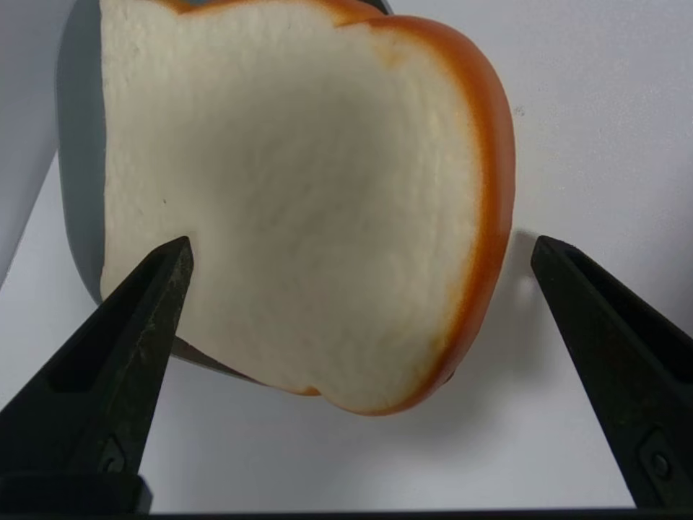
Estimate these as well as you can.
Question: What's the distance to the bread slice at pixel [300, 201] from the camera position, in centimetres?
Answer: 12.4 centimetres.

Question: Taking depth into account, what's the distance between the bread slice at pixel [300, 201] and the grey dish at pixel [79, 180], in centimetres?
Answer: 12.1 centimetres.

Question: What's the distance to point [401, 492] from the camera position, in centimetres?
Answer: 18.2 centimetres.

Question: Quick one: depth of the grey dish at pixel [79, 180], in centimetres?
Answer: 19.0 centimetres.

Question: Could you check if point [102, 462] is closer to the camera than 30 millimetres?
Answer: No.

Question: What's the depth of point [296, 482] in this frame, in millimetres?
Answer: 202 millimetres.

